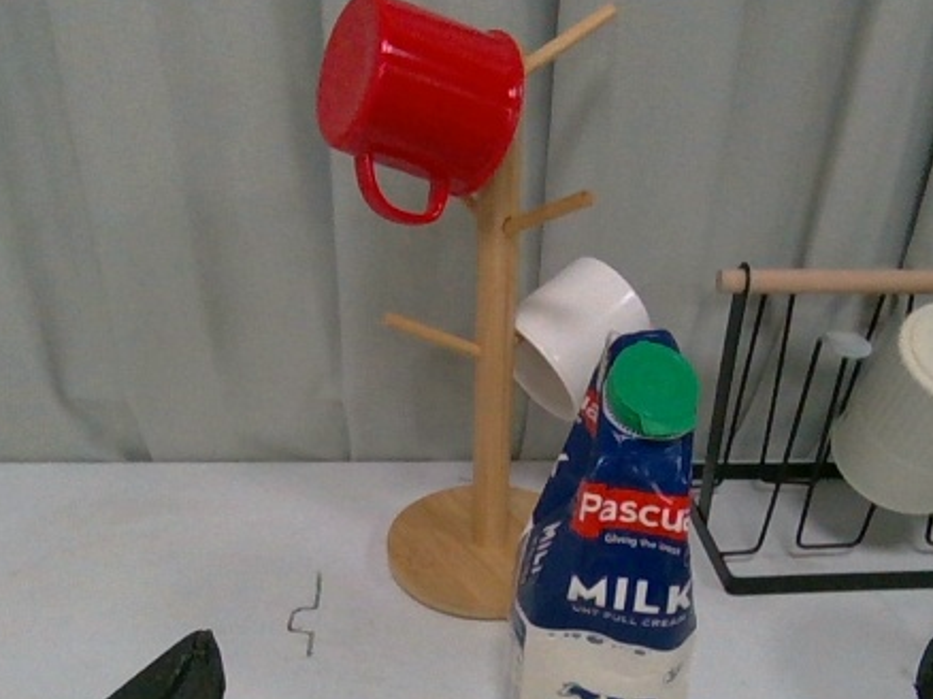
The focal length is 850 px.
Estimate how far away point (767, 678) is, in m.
0.451
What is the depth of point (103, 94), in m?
0.452
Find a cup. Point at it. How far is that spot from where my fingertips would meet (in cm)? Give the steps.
Where the fingertips would meet: pixel (551, 642), depth ≈ 10.2 cm
Cup: pixel (418, 88), depth ≈ 34.3 cm
Forward = object depth - fingertip depth = 34.3 - 10.2 = 24.1 cm
Right of the fingertips ≈ -3.3 cm
Down from the fingertips ≈ -17.3 cm
Straight-line distance = √(forward² + right² + down²) = √(24.1² + (-3.3)² + (-17.3)²) = 29.8 cm
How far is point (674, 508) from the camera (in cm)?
28.1
